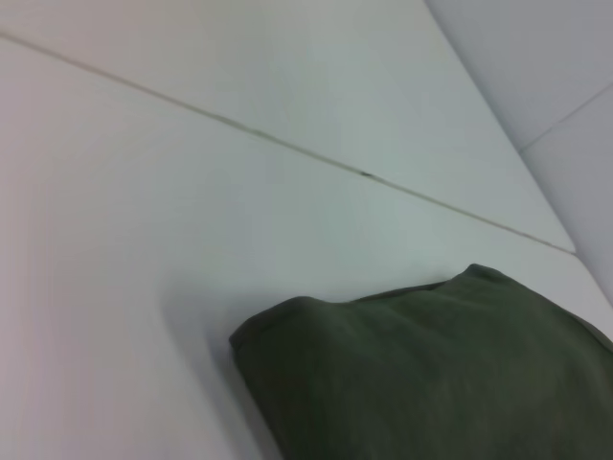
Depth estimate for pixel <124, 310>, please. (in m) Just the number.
0.218
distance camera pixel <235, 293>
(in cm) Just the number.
26.6
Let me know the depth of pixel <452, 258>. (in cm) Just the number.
47.0
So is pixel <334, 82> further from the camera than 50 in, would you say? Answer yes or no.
No.
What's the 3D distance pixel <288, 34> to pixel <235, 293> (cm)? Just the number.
29.7
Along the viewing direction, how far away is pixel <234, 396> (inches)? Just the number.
9.1
